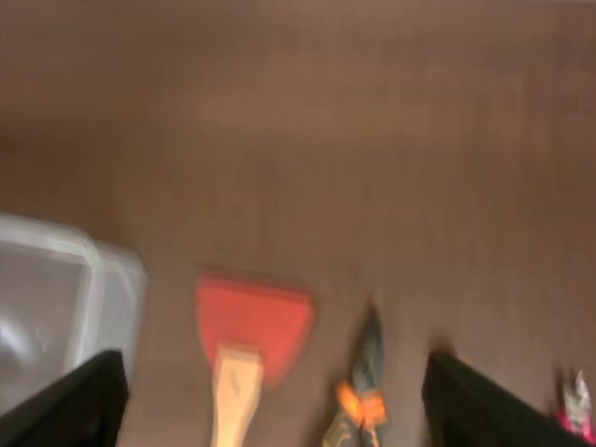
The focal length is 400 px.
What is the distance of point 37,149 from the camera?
0.38m

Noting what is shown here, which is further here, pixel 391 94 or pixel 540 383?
pixel 391 94

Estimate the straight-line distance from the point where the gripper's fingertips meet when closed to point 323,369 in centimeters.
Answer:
24.7

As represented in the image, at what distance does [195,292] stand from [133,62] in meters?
0.23

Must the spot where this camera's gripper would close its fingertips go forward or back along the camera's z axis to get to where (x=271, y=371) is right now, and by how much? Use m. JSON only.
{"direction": "forward", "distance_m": 0.233}

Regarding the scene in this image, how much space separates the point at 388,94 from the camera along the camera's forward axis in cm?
35.8

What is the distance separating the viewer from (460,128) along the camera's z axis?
1.143 feet

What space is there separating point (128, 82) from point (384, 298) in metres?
0.31

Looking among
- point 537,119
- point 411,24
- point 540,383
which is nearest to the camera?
point 540,383

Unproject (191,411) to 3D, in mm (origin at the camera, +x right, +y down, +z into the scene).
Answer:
(-88, 156, 328)

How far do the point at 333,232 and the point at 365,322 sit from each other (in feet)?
0.25

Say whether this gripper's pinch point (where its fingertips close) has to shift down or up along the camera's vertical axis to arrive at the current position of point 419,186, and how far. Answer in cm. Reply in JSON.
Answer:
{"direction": "up", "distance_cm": 6.5}

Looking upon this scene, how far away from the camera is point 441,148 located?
0.35 meters

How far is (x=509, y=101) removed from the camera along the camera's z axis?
0.35 m

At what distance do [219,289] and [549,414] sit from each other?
0.27 metres

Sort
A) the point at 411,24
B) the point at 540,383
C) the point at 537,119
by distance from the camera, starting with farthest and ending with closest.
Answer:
the point at 411,24, the point at 537,119, the point at 540,383

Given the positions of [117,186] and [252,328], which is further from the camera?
[117,186]

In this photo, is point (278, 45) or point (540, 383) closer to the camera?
point (540, 383)

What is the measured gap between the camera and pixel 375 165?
349 millimetres

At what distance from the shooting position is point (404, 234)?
0.34 m

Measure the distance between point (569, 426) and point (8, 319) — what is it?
18.45 inches

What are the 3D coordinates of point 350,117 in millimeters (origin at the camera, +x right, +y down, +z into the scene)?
(46, -93, 357)

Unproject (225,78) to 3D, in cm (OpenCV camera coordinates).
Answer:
(-6.8, -13.5, 37.2)

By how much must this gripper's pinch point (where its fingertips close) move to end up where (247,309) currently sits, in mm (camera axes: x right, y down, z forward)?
(-36, 38, 243)

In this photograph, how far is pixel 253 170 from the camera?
35.6 centimetres

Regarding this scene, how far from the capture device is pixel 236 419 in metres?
0.32

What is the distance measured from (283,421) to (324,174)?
20.6 cm
